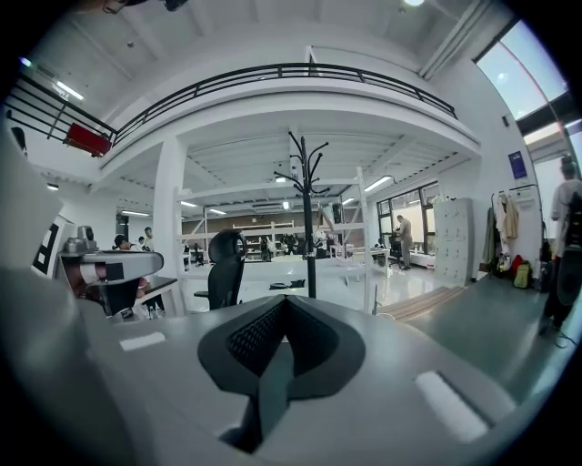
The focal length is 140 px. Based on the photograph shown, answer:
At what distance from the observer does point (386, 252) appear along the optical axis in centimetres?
337.9

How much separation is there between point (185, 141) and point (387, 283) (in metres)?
4.634

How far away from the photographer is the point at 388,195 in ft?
13.674

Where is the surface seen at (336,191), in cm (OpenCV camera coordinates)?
(55.5, -45.2, 158.7)

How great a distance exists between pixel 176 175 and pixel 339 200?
6.753 feet

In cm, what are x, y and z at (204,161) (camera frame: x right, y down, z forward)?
(-167.7, -131.4, 227.0)

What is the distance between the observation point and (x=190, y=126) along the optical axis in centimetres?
115.1

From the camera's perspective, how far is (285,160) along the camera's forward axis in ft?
8.597

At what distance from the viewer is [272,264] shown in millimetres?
1698

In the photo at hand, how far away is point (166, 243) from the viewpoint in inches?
45.50

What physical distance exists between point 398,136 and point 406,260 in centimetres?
368.9

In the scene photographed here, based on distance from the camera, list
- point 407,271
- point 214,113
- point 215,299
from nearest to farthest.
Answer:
point 215,299 < point 214,113 < point 407,271

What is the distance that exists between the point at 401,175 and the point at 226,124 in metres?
4.472

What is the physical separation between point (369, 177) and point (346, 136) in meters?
1.685

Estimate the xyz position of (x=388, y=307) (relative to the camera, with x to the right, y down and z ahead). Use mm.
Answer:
(1571, 1249, 1739)

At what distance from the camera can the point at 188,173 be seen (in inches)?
90.36

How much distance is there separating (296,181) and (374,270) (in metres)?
4.476

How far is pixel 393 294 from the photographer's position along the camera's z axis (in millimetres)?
2175

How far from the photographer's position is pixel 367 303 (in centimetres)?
114.7

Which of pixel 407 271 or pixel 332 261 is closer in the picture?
pixel 332 261

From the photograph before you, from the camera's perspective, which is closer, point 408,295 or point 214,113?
point 214,113

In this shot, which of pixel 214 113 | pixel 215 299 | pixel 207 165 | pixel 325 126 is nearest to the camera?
pixel 215 299

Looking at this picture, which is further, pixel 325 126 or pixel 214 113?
pixel 325 126
